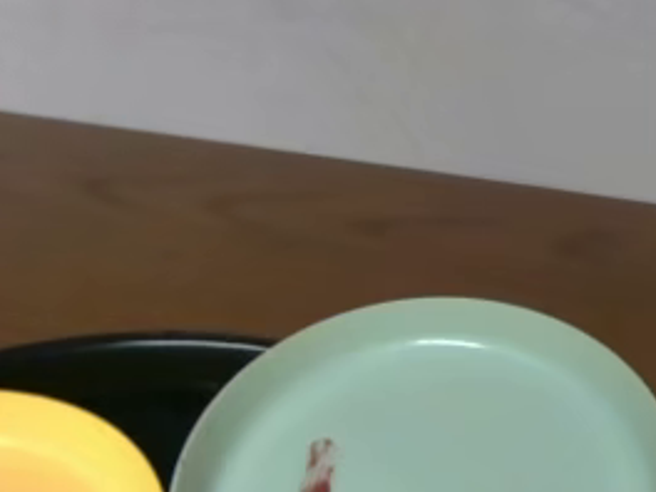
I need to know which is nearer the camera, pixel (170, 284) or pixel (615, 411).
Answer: pixel (615, 411)
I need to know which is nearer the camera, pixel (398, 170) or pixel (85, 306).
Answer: pixel (85, 306)
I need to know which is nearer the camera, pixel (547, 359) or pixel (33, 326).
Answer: pixel (547, 359)
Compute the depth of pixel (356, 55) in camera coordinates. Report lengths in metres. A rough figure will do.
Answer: 0.58
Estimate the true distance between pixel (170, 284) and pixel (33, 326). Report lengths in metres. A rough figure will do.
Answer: 0.07
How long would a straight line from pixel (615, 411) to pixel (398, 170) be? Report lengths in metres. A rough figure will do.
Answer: 0.33
